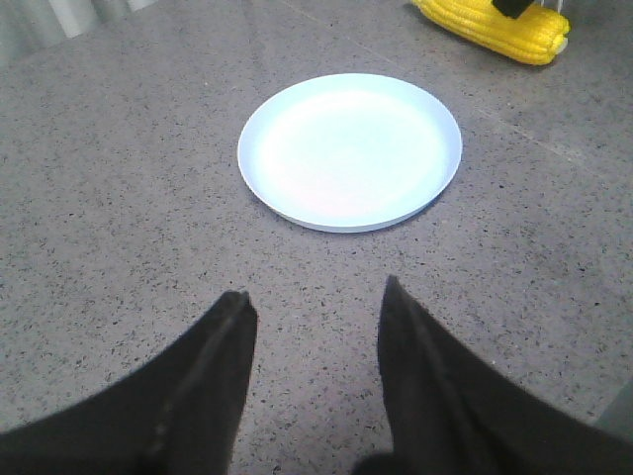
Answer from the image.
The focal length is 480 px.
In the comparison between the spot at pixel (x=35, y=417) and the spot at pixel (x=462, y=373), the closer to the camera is the spot at pixel (x=462, y=373).
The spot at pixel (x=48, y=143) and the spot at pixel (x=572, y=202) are 46.1 centimeters apart.
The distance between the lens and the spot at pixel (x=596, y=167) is 38.4 centimeters.
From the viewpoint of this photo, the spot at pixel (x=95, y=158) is 44.6 centimeters away.
